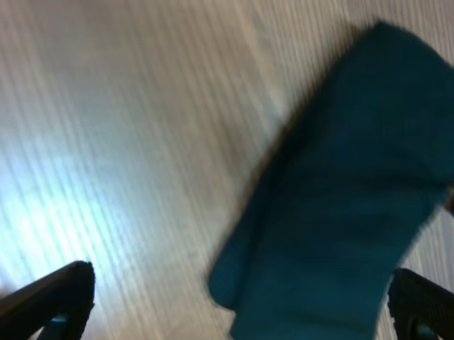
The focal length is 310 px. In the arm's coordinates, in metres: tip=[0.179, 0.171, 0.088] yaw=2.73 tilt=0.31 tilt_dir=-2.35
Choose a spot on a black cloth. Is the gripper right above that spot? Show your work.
Black cloth: pixel (357, 178)
Going straight down, the gripper lands at: (221, 198)
Gap right in the picture ≈ 0.072 m
Gap up in the picture ≈ 0.018 m
Picture right, in the arm's axes = (cos(yaw), sin(yaw)) = (cos(2.73), sin(2.73)) = (-0.916, 0.400)
Picture up, in the arm's axes = (-sin(yaw), cos(yaw)) = (-0.400, -0.916)
Move = gap right × picture right + gap up × picture up = 0.072 × (-0.916, 0.400) + 0.018 × (-0.400, -0.916) = (-0.073, 0.012) m
New position = tip + move = (0.179, 0.171) + (-0.073, 0.012) = (0.106, 0.183) m
Length of the move = √((-0.073)² + 0.012²) = 0.074 m
Lined up (within 0.02 m)? 0.074 ≥ 0.02, so no
